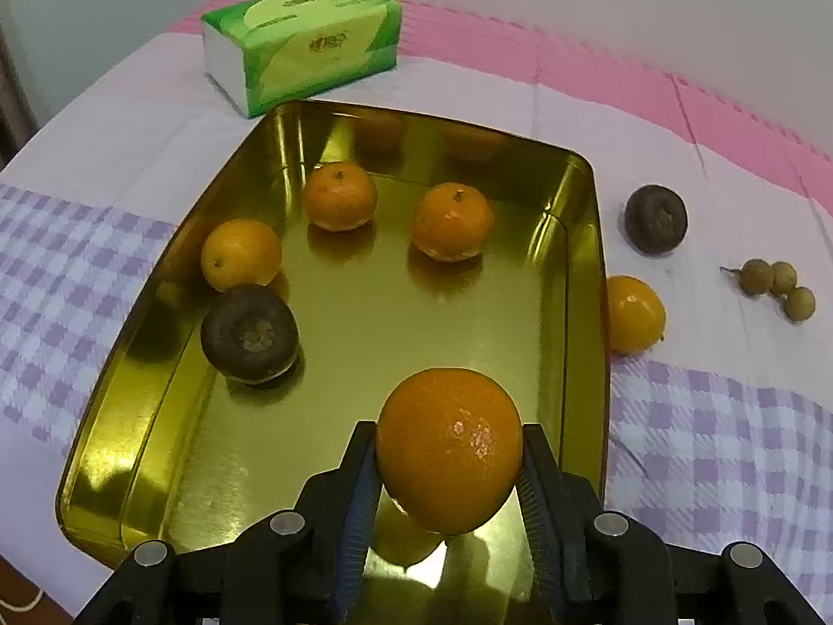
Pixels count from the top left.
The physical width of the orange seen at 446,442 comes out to 33mm.
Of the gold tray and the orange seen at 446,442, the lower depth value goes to the orange.
